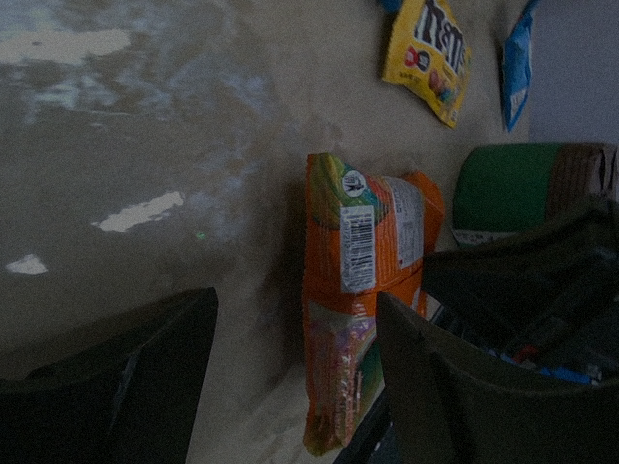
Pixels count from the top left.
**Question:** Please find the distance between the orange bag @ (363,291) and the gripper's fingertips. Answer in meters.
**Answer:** 0.029 m

